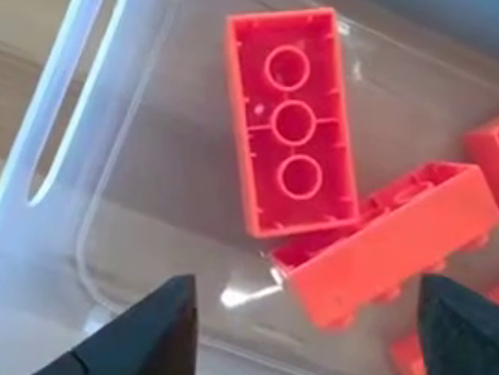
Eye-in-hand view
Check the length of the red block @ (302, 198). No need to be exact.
roughly 63 mm
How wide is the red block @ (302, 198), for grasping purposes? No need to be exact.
roughly 32 mm
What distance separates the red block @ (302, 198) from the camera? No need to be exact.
roughly 175 mm
